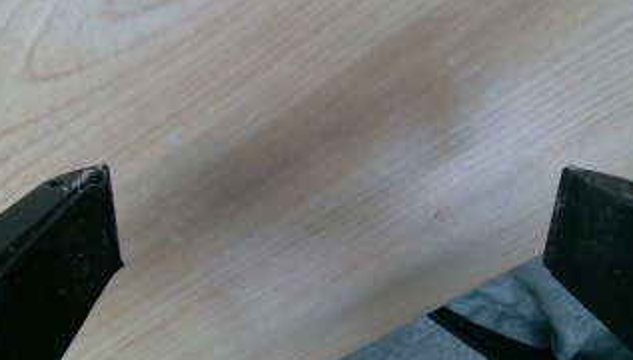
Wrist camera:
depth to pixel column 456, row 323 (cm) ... 30.7
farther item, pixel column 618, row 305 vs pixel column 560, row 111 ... pixel column 560, row 111
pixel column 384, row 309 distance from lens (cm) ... 14.3
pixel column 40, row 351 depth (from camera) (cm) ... 6.5
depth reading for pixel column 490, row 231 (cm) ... 13.4
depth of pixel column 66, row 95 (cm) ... 11.2
